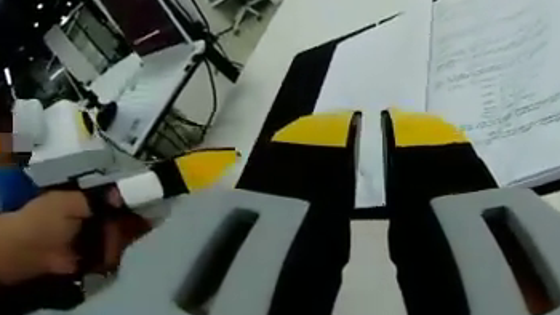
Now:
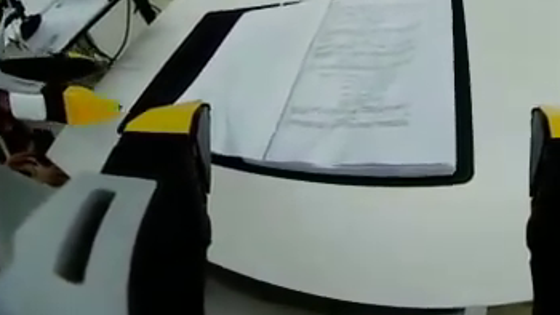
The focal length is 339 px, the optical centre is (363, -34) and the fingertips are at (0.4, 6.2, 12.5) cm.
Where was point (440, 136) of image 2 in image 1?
out of view
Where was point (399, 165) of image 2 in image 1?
out of view
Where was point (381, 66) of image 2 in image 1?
[516, 59]
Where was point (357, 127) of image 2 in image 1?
[516, 133]
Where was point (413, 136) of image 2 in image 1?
out of view
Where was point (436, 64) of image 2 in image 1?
out of view
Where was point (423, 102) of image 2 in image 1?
out of view
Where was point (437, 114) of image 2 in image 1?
out of view
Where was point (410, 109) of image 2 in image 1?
out of view
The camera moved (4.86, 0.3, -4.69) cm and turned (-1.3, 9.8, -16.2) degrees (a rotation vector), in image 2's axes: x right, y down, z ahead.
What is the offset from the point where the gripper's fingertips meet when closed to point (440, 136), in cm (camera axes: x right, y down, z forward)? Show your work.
In image 1: out of view, so can't triangulate
Estimated depth: about 26.5 cm
Right of the camera: about 6.7 cm
Down from the camera: about 14.9 cm
From the fingertips = (right, down, depth) - fingertips = (6.7, 14.9, 26.5) - (0.4, 6.2, 12.5) = (6.3, 8.7, 14.0) cm
Between the fingers? no
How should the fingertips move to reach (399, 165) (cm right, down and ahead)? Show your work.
In image 1: out of view, so can't triangulate
Estimated depth: about 25.0 cm
Right of the camera: about 3.0 cm
Down from the camera: about 16.8 cm
From the fingertips = (right, down, depth) - fingertips = (3.0, 16.8, 25.0) - (0.4, 6.2, 12.5) = (2.6, 10.6, 12.5) cm
Between the fingers? no
